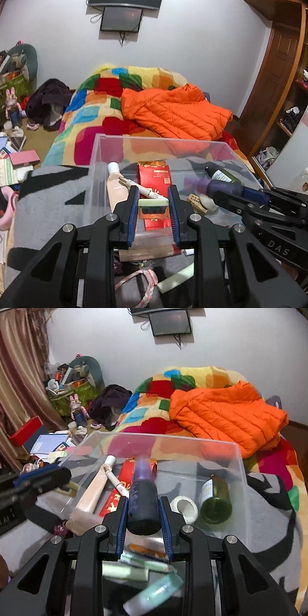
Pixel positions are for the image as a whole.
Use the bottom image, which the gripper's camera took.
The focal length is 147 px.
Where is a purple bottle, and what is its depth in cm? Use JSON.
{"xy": [143, 497], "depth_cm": 11.3}
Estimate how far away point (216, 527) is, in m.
0.16
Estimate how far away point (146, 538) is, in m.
0.11
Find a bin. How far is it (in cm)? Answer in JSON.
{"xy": [237, 459], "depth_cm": 16.5}
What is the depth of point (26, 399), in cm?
121.9
